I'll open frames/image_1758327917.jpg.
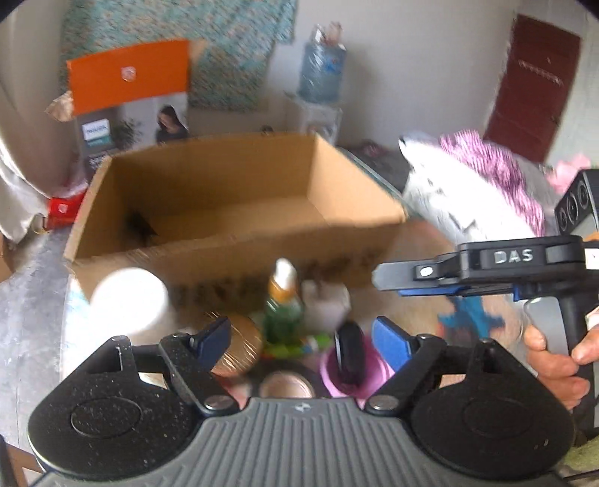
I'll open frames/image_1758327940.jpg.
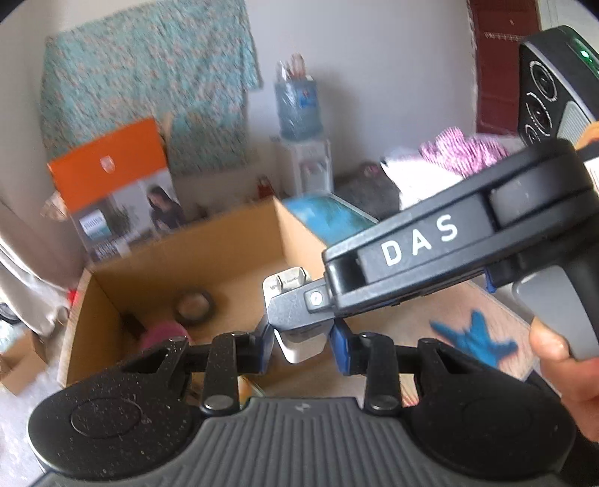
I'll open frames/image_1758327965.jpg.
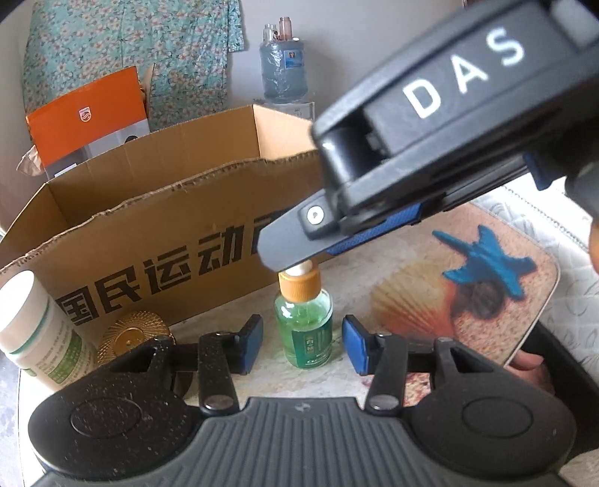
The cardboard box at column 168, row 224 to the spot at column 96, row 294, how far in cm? 7.8
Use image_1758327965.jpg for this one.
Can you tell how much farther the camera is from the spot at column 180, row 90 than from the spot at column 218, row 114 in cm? 100.9
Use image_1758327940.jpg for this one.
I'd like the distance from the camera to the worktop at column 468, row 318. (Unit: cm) 32.4
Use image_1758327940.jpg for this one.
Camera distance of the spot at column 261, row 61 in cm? 144.6
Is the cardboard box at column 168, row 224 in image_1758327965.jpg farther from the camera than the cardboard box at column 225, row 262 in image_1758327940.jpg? no
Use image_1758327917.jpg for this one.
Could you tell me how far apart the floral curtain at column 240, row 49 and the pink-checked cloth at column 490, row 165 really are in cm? 147.6
